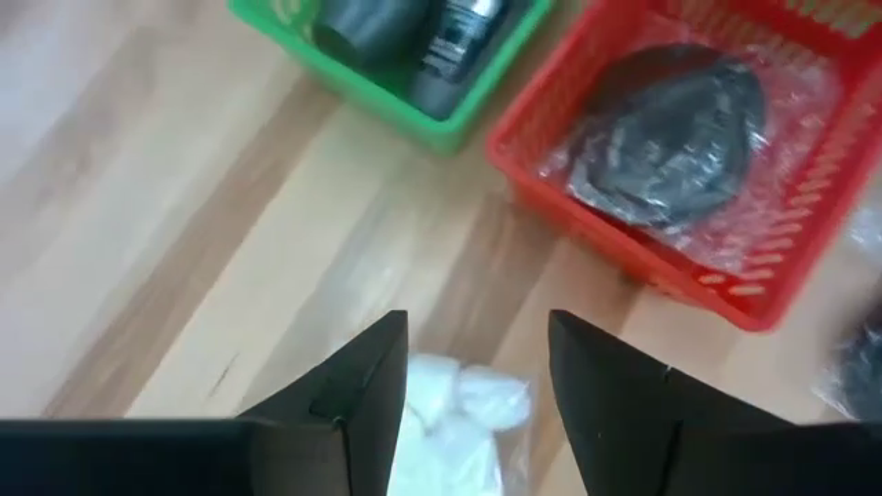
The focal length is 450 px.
**Is it true that the part of the green basket seen at (280, 25) is anywhere but the right half of the image? Return JSON.**
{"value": "yes"}

**Were the photo reflected across its vertical midline, where would the red basket seen at (819, 32) end up, right or left? Return JSON.**
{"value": "left"}

